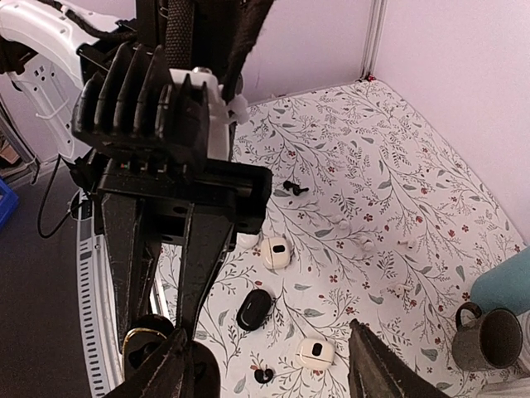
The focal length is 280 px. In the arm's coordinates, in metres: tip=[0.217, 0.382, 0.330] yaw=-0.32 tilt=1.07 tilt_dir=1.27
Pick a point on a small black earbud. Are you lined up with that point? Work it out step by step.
Small black earbud: pixel (263, 376)
Going straight down, the gripper lands at: (277, 367)
Error right in the image ≈ -0.019 m
Error up in the image ≈ -0.014 m
Image right, in the arm's axes = (cos(yaw), sin(yaw)) = (cos(-0.32), sin(-0.32)) = (0.949, -0.315)
Image up, in the arm's axes = (-sin(yaw), cos(yaw)) = (0.315, 0.949)
Move = error right × image right + error up × image up = -0.019 × (0.949, -0.315) + (-0.014) × (0.315, 0.949) = (-0.022, -0.007) m
New position = tip + move = (0.217, 0.382) + (-0.022, -0.007) = (0.195, 0.375) m
Distance to move = √((-0.022)² + (-0.007)²) = 0.023 m
Lined up (within 0.02 m)? 0.023 ≥ 0.02, so no
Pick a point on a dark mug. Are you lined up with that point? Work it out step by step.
Dark mug: pixel (479, 347)
Going straight down, the gripper lands at: (277, 367)
Error right in the image ≈ 0.273 m
Error up in the image ≈ -0.022 m (as if seen from straight overhead; perspective puts the point's pixel above the landing spot)
Image right, in the arm's axes = (cos(yaw), sin(yaw)) = (cos(-0.32), sin(-0.32)) = (0.949, -0.315)
Image up, in the arm's axes = (-sin(yaw), cos(yaw)) = (0.315, 0.949)
Move = error right × image right + error up × image up = 0.273 × (0.949, -0.315) + (-0.022) × (0.315, 0.949) = (0.252, -0.107) m
New position = tip + move = (0.217, 0.382) + (0.252, -0.107) = (0.469, 0.275) m
Distance to move = √(0.252² + (-0.107)²) = 0.274 m
Lined up (within 0.02 m)? 0.274 ≥ 0.02, so no
